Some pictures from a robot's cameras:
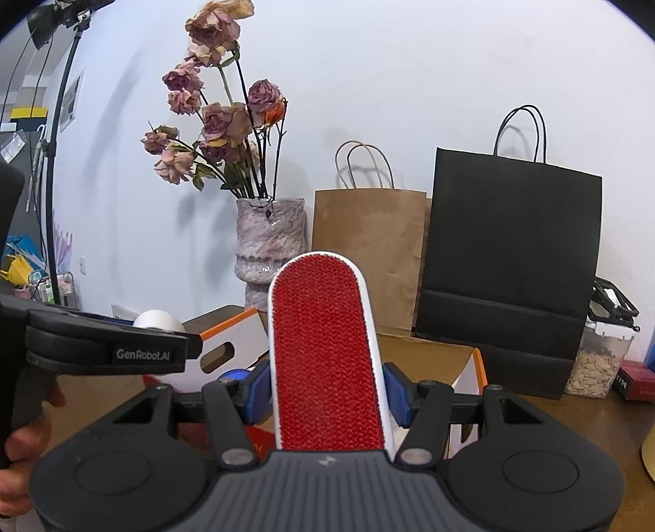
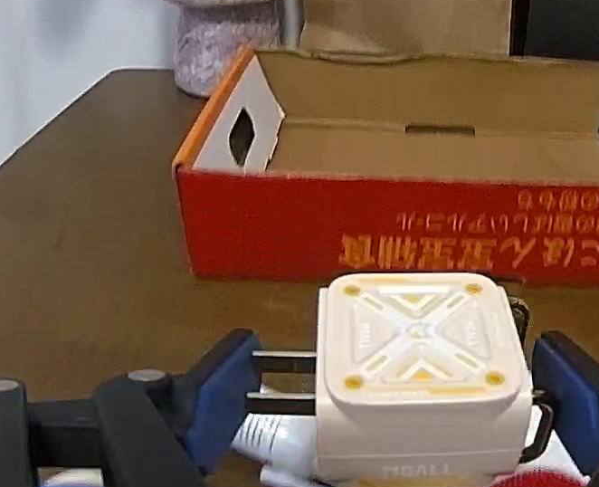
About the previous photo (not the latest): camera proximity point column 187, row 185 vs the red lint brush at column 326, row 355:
The red lint brush at column 326, row 355
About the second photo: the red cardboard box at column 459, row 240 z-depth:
35.5 centimeters
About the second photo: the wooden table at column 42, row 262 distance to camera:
40.3 centimeters
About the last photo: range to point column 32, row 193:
47.8 centimeters
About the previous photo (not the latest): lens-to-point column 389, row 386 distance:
11.9 centimeters
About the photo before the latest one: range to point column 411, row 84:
43.1 centimeters
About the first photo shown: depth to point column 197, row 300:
78.6 centimeters
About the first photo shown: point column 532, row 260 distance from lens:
33.2 centimeters
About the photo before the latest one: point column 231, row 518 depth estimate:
3.8 centimeters
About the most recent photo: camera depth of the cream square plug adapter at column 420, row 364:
12.6 centimeters
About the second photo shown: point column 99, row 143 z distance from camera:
55.1 centimeters
